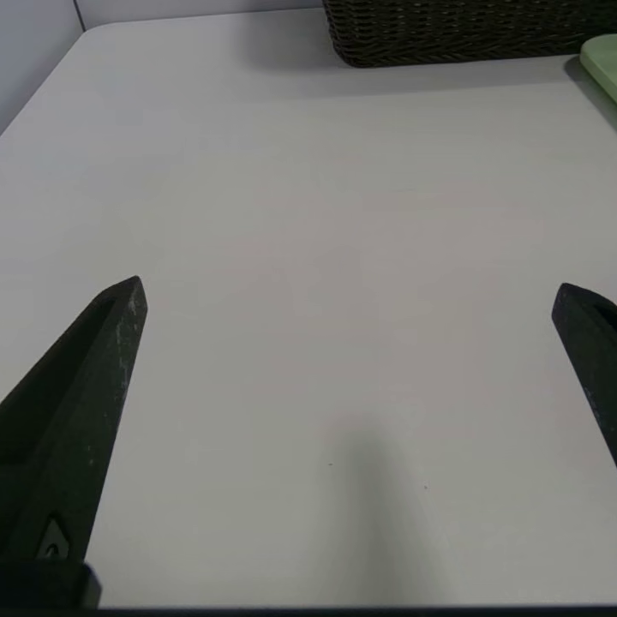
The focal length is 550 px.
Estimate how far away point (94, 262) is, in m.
0.29
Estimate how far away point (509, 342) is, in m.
0.23
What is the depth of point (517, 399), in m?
0.21
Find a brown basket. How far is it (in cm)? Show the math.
Location: (389, 32)
Endpoints: (330, 33), (610, 33)
Size in the image = 610 − 330 = 280 px
Actual size ≈ 21.5 cm
Distance = focal length × actual size ÷ size in the image = 550 × 21.5 ÷ 280 = 42.2 cm
